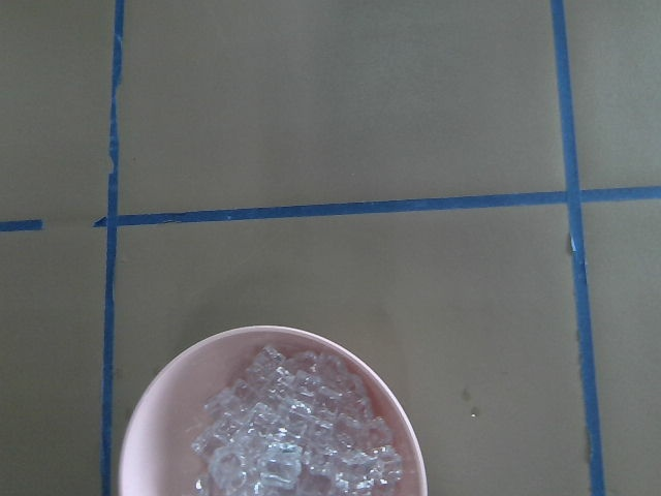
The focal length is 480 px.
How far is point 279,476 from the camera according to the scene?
34.8 cm

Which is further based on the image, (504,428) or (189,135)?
(189,135)

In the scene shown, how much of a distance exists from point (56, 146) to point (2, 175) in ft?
0.208

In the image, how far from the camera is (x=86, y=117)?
463 mm

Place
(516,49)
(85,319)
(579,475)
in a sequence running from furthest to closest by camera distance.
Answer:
(85,319)
(516,49)
(579,475)

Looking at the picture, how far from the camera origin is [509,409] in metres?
0.380

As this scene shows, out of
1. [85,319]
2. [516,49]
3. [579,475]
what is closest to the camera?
[579,475]

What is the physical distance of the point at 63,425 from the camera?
435 mm

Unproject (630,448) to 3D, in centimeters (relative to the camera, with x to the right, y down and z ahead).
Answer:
(22.9, 15.6, 36.5)

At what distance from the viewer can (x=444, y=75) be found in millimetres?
415

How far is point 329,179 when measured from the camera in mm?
421

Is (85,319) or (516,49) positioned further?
(85,319)

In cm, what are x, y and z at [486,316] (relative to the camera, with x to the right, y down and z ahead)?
(12.7, 5.7, 39.0)

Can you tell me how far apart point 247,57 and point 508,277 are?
0.305 metres

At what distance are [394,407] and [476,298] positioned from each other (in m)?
0.138

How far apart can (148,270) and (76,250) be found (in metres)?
0.075

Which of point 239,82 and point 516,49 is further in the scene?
point 239,82

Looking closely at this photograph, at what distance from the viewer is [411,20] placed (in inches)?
16.71

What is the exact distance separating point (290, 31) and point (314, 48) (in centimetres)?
2.9

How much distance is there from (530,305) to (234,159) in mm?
284

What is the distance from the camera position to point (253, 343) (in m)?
0.353

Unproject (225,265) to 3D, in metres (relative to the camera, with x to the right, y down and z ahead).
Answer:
(-0.095, 0.017, 0.427)

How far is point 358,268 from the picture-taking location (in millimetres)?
409
